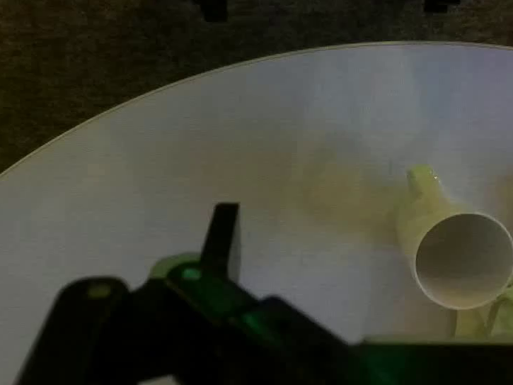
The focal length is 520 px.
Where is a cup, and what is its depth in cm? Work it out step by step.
Location: (458, 247)
Edges: (399, 208), (502, 290)
Size in pixels = √((502 - 399)² + (290 - 208)²) = 132 px
True size ≈ 11.4 cm
Depth = focal length × true size / size in pixels = 520 × 11.4 / 132 = 44.9 cm
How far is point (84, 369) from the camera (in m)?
0.086
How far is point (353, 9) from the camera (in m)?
1.201
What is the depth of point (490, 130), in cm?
48.9
